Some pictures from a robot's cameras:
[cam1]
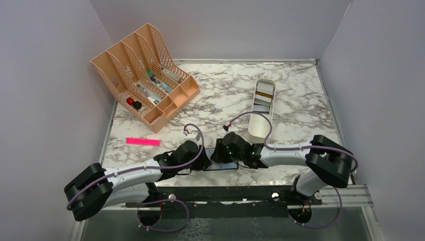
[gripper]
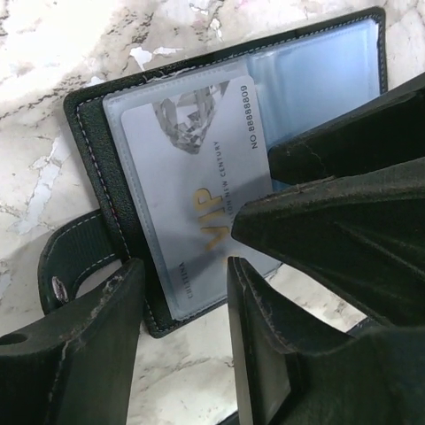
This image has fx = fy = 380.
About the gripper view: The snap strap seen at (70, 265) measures 20 mm across.
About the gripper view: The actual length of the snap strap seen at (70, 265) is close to 30 mm.
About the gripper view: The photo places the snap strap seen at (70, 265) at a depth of 136 mm.
